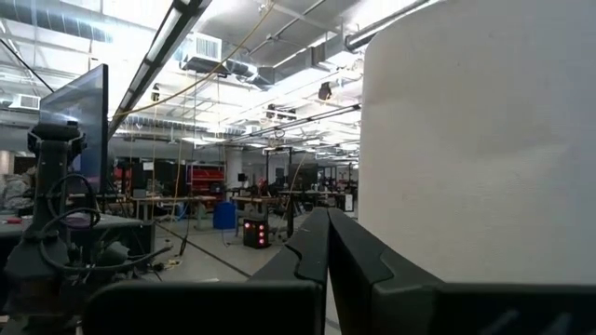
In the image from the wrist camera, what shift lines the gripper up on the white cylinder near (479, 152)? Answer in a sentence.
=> Move 8.9 centimetres to the right and 0.6 centimetres up.
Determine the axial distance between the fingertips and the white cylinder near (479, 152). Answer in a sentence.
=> It's 6.3 centimetres.
